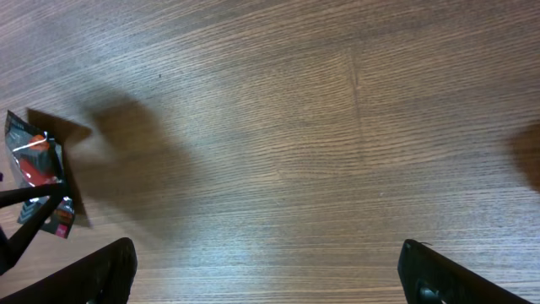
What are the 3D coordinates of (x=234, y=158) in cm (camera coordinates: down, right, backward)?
(0.7, -3.1, -26.0)

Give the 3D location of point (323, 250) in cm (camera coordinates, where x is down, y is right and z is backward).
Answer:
(9.6, 5.5, -26.5)

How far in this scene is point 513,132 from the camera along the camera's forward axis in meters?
0.202

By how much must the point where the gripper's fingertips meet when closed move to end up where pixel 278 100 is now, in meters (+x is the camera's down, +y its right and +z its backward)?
(-0.078, 0.010, -0.141)

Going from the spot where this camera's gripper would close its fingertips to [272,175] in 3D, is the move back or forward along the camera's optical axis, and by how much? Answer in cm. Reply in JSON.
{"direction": "forward", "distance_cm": 16.1}

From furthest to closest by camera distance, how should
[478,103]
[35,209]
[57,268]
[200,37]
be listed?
[57,268] > [35,209] > [200,37] > [478,103]

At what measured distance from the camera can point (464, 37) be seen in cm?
19.3

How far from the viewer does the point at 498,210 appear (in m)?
0.219

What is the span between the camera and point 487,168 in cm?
21.2

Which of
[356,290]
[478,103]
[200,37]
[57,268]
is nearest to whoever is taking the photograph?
[478,103]

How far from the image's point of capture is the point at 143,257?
0.321m

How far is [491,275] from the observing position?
0.234 metres

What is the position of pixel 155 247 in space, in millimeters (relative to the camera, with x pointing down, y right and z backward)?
(111, -128, -313)

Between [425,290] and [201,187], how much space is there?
227 mm

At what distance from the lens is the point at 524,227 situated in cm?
21.8

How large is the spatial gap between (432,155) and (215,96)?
7.47 inches

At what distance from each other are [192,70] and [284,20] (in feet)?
0.300

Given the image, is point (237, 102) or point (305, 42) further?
point (237, 102)

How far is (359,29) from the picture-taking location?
207 mm

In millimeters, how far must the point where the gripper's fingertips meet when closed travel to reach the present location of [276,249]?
193

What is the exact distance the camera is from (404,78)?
20.9 centimetres

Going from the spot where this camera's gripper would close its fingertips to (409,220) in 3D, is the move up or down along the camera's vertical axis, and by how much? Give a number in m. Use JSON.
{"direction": "down", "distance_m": 0.026}

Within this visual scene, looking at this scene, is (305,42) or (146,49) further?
(146,49)

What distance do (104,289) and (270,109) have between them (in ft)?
0.608

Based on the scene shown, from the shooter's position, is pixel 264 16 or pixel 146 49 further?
pixel 146 49

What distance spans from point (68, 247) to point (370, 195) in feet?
1.218

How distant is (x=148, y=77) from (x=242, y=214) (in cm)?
16.1
